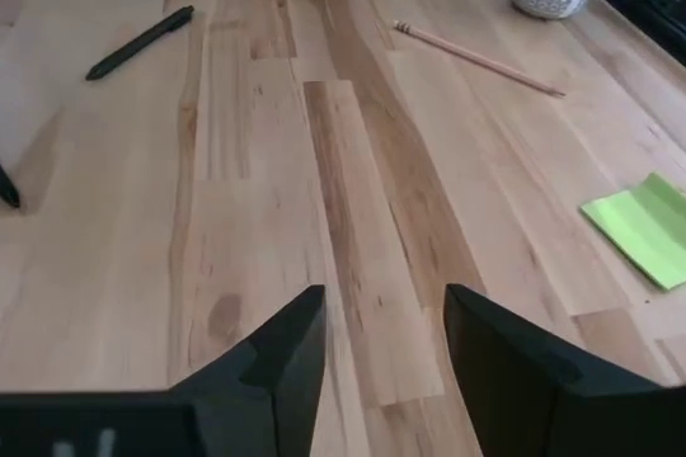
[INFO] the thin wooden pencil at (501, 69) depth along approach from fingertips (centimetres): 32.9
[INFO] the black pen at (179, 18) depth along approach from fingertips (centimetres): 35.6
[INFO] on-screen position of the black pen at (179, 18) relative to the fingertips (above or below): above
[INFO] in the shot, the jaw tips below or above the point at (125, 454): above
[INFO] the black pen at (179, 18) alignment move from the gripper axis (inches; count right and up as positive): -7.2, 4.3
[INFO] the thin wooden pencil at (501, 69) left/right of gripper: right
